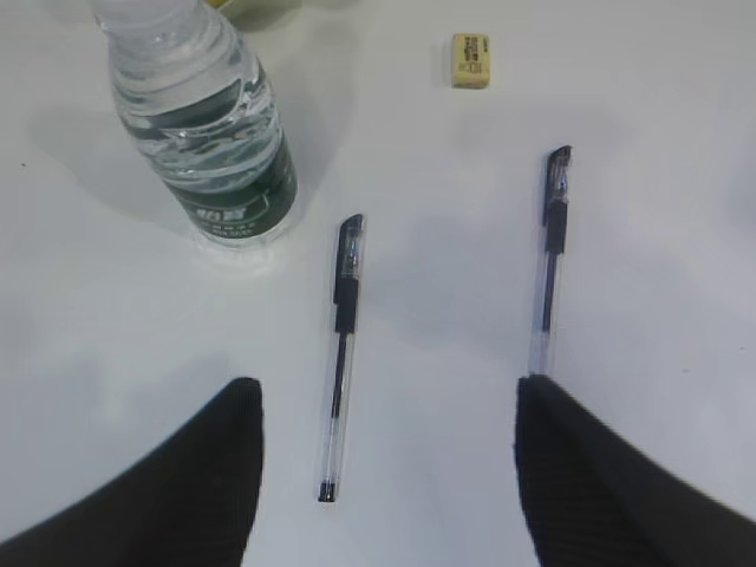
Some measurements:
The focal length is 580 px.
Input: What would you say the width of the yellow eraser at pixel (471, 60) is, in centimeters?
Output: 2.4 centimeters
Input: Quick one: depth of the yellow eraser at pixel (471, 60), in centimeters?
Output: 35.7 centimeters
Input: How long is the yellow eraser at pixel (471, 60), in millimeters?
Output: 35 millimeters
